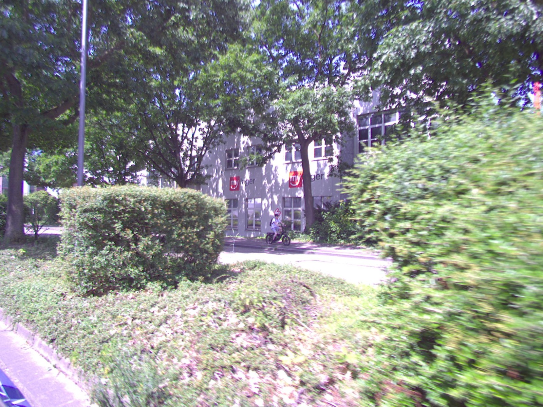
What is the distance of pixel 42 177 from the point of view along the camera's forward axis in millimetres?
35627

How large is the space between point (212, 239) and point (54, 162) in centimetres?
3190

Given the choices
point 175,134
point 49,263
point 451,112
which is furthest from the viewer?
point 175,134

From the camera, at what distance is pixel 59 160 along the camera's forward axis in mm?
30213

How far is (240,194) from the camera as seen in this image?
3342cm

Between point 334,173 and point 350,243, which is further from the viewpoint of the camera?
point 334,173

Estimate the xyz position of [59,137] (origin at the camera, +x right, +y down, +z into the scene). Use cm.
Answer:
(-1316, -398, 2057)

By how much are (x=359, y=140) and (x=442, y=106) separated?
2408 centimetres

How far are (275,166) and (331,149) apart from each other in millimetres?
7767

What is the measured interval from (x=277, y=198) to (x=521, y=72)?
28.0 metres

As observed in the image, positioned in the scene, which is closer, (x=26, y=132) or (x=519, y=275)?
(x=519, y=275)

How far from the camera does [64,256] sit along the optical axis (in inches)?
353

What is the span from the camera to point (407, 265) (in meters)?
11.9

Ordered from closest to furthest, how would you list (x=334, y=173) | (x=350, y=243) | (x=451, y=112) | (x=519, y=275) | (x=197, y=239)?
(x=451, y=112) < (x=197, y=239) < (x=519, y=275) < (x=350, y=243) < (x=334, y=173)

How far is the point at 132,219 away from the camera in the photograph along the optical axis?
14.5 feet

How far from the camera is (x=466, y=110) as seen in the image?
2901 mm

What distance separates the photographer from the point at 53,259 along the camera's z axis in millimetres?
8509

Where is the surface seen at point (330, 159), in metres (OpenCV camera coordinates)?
(4.70, -3.46, 27.46)

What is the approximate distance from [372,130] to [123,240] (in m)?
23.6

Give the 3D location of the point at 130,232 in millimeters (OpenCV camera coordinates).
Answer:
(-1831, 367, 4338)

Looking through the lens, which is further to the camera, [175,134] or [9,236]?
[175,134]

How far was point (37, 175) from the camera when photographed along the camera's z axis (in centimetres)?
3827

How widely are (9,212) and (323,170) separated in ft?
69.5
